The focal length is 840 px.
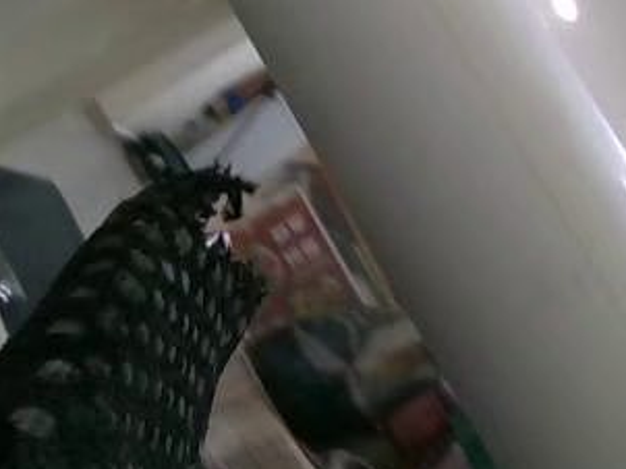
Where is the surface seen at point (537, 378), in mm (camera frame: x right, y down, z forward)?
(21, 13, 77)

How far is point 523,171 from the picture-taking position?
3.01 inches

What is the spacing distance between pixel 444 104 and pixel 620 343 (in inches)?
1.08

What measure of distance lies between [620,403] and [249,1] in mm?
55

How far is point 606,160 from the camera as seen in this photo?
78 mm

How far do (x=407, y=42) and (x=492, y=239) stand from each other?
0.067 feet

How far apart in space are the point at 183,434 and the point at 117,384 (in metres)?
0.013

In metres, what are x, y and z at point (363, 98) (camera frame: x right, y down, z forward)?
(0.005, -0.013, 0.080)

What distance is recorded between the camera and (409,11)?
0.078 meters

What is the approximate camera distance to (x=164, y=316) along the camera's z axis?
0.082 meters

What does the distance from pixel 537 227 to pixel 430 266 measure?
11mm

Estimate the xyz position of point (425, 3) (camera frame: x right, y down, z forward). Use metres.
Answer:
(0.011, -0.022, 0.079)

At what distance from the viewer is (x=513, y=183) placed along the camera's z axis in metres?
0.077

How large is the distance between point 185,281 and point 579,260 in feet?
0.128

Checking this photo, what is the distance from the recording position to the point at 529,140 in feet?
0.252

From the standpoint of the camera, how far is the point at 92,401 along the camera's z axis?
0.069 m

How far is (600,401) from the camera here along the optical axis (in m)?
0.075

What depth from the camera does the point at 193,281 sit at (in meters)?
0.088

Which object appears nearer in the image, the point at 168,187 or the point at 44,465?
the point at 44,465
